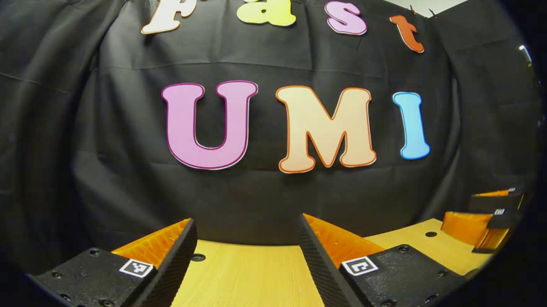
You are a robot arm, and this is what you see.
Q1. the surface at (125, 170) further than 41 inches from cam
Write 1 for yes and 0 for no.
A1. 0

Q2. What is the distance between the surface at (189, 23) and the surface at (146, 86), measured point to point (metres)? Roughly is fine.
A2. Straight line: 0.34 metres.

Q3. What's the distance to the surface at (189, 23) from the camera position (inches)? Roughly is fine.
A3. Roughly 22 inches.

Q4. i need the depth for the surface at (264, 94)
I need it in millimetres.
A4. Its depth is about 587 millimetres.

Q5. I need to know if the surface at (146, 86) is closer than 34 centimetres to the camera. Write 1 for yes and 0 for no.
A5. 0

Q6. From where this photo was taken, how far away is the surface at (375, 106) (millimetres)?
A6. Looks like 618 millimetres.

